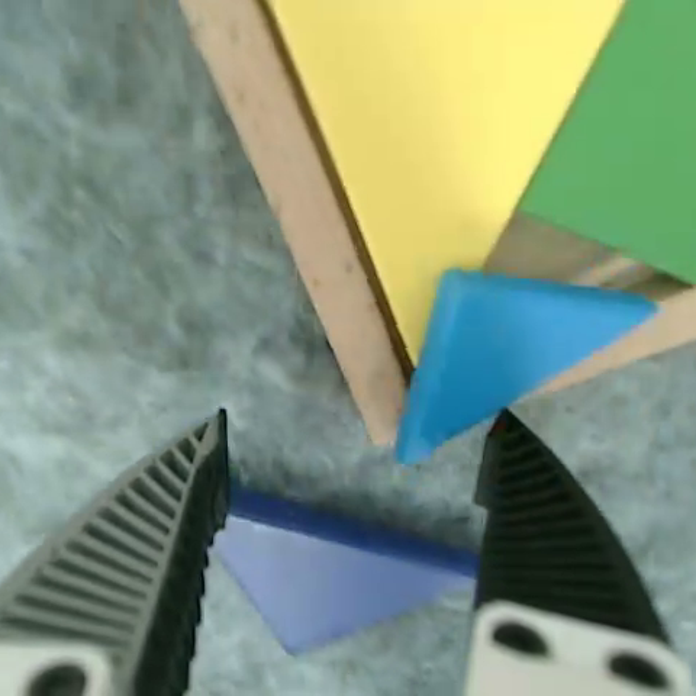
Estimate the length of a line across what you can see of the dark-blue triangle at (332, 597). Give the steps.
Physical size ≈ 2.9 cm
Opposite edges: (318, 645), (357, 518)
Size in pixels = √((357 − 318)² + (645 − 518)²) = 133 px
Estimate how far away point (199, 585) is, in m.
0.10
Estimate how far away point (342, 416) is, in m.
0.12
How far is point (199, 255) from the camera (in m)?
0.11
